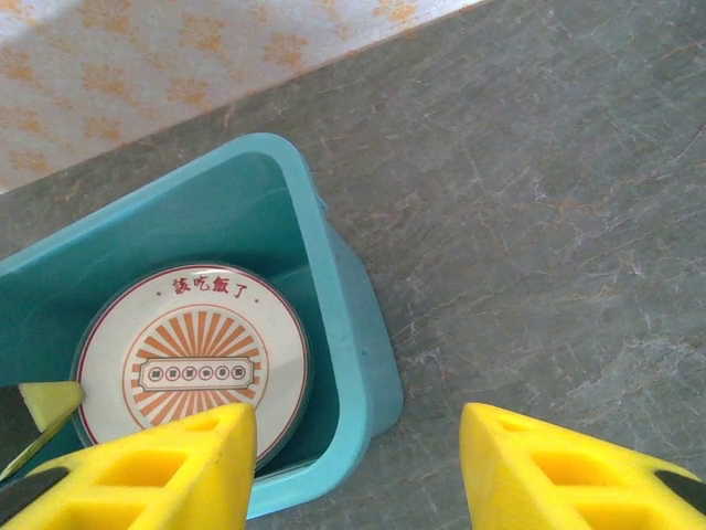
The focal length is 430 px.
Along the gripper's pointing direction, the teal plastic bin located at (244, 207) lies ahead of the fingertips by 26.2 cm.
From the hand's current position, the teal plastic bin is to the left.
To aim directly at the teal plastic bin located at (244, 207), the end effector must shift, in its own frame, down.
